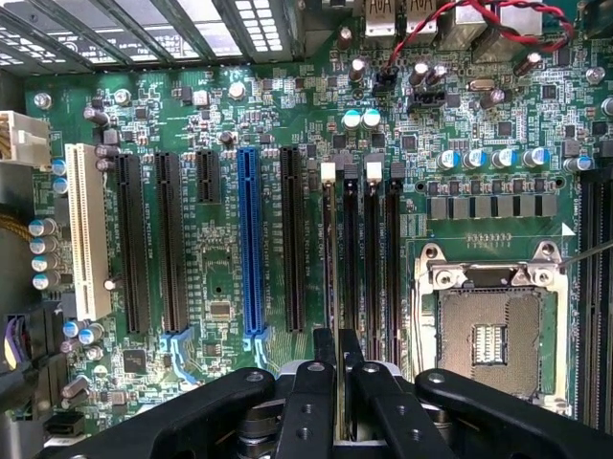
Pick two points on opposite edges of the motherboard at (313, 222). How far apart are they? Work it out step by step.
Real size ≈ 26.8 cm
Edge pixels: (38, 232), (580, 213)
Size in pixels = √((580 − 38)² + (232 − 213)²) = 542 px
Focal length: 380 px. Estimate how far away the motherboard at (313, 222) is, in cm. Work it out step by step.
Depth = focal length × real size ÷ size in pixels = 380 × 26.8 ÷ 542 = 18.8 cm
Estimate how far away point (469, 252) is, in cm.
18.5
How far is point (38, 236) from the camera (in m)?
0.191
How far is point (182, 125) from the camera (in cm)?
18.9
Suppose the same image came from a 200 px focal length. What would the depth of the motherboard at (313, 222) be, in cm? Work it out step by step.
Depth = focal length × real size ÷ size in pixels = 200 × 26.8 ÷ 542 = 9.9 cm
